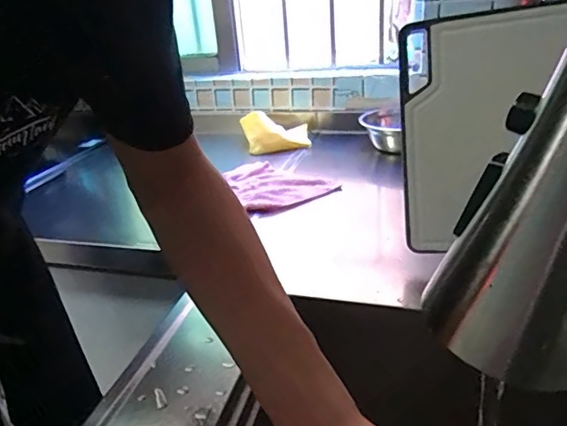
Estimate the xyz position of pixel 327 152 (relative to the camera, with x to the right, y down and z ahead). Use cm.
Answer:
(10.3, -14.1, 113.9)

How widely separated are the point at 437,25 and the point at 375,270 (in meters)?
1.018

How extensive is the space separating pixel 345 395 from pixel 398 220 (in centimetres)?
109.0

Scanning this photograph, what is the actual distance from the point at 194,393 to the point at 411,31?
0.433m

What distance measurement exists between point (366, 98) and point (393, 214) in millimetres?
413

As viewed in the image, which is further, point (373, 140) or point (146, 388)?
point (373, 140)

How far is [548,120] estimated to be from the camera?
128 mm

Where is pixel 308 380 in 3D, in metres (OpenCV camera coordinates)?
(0.017, 0.115, 0.334)

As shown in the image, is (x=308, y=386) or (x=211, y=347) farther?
(x=211, y=347)

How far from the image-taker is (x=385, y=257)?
1.441m

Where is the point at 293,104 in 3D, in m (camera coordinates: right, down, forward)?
(0.024, -0.259, 1.158)

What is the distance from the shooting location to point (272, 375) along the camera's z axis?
34.4 centimetres

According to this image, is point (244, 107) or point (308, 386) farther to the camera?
point (244, 107)

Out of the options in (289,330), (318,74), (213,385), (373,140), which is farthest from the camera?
(318,74)

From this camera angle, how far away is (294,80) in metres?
1.144

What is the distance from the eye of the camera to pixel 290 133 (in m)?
1.105

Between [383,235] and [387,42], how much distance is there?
534mm

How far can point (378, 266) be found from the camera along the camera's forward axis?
4.769 ft

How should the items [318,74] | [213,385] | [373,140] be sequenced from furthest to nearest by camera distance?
[318,74] → [373,140] → [213,385]

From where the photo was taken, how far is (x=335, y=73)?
1.122 m

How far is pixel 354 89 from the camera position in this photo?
1100mm

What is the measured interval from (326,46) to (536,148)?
1218mm

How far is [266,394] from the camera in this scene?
1.131 ft
